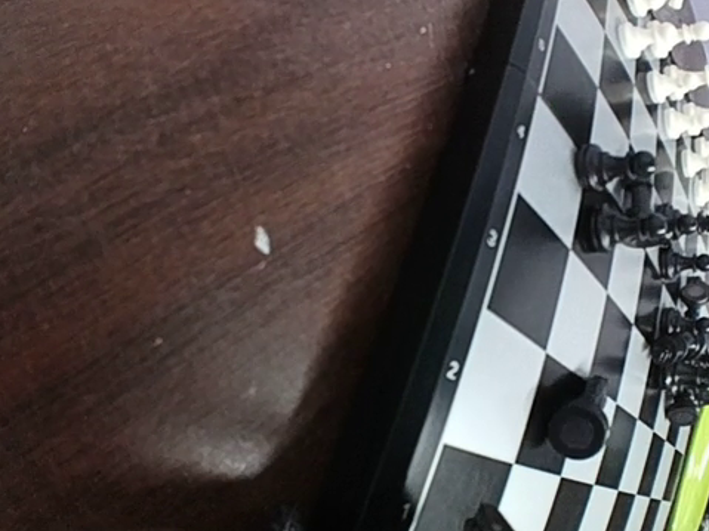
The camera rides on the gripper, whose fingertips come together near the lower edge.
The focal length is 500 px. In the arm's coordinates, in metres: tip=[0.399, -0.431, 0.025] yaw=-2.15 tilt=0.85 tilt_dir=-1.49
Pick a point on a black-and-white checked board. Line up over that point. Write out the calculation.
Black-and-white checked board: pixel (563, 309)
Spot straight below the gripper: (385, 527)
Gap right in the picture ≈ 0.063 m
Gap up in the picture ≈ 0.044 m
Picture right, in the arm's axes = (cos(yaw), sin(yaw)) = (cos(-2.15), sin(-2.15)) = (-0.547, -0.837)
Picture up, in the arm's axes = (-sin(yaw), cos(yaw)) = (0.837, -0.547)
Move = gap right * picture right + gap up * picture up = 0.063 * (-0.547, -0.837) + 0.044 * (0.837, -0.547) = (0.002, -0.077) m
New position = tip + move = (0.399, -0.431) + (0.002, -0.077) = (0.401, -0.508) m
Length of the move = sqrt(0.002^2 + (-0.077)^2) = 0.077 m
Lined up before the move (within 0.02 m)? 0.077 >= 0.02, so no
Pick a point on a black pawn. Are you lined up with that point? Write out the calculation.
Black pawn: pixel (595, 166)
Spot straight below the gripper: (385, 527)
Gap right in the picture ≈ 0.075 m
Gap up in the picture ≈ 0.087 m
Picture right, in the arm's axes = (cos(yaw), sin(yaw)) = (cos(-2.15), sin(-2.15)) = (-0.547, -0.837)
Picture up, in the arm's axes = (-sin(yaw), cos(yaw)) = (0.837, -0.547)
Move = gap right * picture right + gap up * picture up = 0.075 * (-0.547, -0.837) + 0.087 * (0.837, -0.547) = (0.032, -0.110) m
New position = tip + move = (0.399, -0.431) + (0.032, -0.110) = (0.431, -0.541) m
Length of the move = sqrt(0.032^2 + (-0.110)^2) = 0.115 m
Lined up (within 0.02 m)? 0.115 >= 0.02, so no
